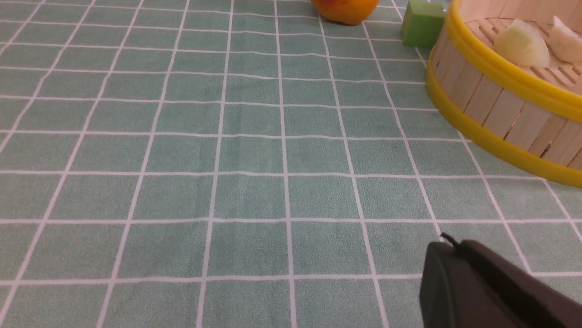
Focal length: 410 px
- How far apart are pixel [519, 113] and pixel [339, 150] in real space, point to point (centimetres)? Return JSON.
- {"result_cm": 12.4}
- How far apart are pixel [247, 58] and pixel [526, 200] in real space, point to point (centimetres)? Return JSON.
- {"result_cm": 25.3}
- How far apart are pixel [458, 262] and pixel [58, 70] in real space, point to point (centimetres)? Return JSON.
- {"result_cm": 34.9}
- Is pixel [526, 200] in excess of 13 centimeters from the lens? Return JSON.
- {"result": true}
